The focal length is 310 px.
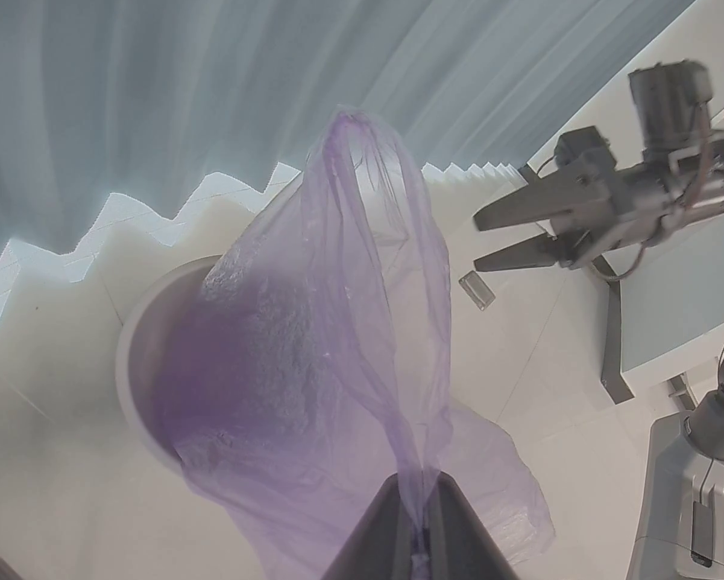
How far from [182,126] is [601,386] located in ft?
4.95

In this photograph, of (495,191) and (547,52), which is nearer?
(547,52)

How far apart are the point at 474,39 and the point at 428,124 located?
278 mm

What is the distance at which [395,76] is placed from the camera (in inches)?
24.26

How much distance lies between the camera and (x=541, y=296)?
111.4cm

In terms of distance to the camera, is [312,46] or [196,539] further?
[312,46]

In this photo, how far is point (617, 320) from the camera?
1303 mm

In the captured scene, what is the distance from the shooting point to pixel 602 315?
1384mm

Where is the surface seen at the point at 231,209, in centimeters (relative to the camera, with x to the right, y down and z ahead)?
(-29.9, -18.5, 69.5)

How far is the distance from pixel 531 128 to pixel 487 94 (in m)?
0.68

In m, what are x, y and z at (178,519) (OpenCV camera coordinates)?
(-0.262, 0.300, 0.334)

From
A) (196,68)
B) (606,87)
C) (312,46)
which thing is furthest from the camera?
(606,87)

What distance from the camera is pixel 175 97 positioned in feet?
1.29

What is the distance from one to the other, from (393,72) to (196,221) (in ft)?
1.71

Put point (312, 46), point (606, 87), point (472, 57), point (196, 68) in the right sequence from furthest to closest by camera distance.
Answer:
point (606, 87) > point (472, 57) > point (312, 46) > point (196, 68)

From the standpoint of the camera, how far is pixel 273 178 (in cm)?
71.6

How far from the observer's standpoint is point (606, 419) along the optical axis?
2.947 feet

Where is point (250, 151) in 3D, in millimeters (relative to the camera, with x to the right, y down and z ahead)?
(-239, -291, 628)

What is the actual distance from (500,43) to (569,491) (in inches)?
48.71

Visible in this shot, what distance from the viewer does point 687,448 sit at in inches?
9.30

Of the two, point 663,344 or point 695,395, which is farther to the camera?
point 695,395

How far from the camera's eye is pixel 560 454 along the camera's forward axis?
2.296 ft

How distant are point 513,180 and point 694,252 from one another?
3.775ft
